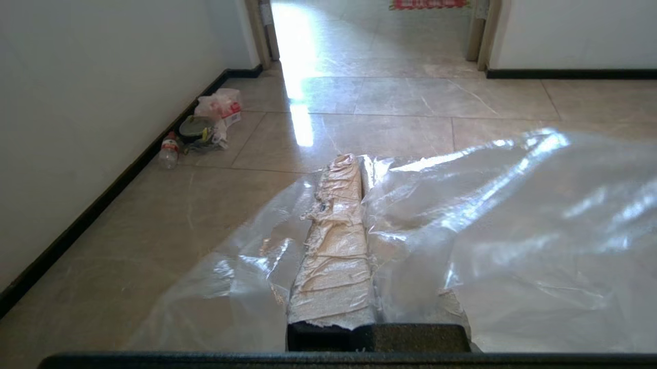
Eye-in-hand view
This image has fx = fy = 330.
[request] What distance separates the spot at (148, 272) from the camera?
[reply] Around 0.93 m.
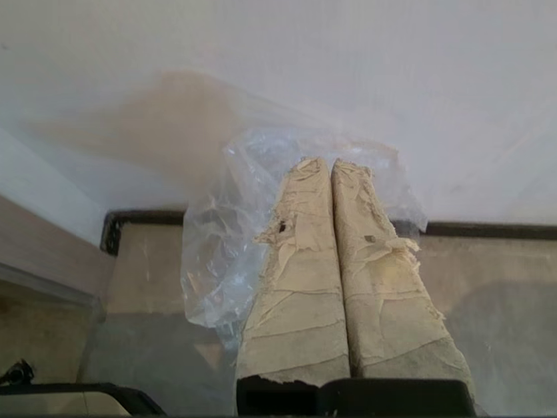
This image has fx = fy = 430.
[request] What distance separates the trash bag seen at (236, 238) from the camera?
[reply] Around 0.45 m.
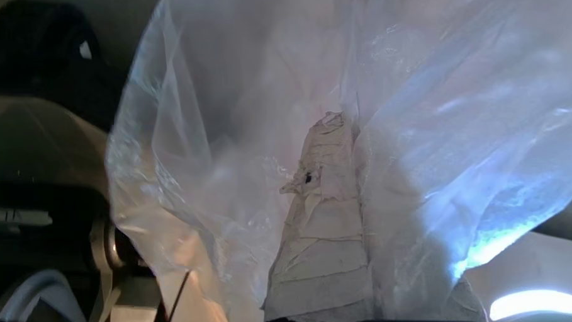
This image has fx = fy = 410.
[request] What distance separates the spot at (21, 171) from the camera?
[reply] Around 0.41 m.
